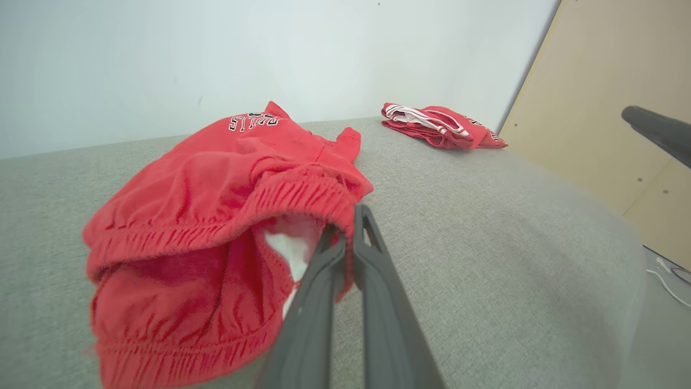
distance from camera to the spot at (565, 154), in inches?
38.8in

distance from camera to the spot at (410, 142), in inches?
16.5in

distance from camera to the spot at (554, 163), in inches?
40.4in

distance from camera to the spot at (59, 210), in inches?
7.0in

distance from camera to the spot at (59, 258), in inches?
5.9in

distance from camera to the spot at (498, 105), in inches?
42.8in

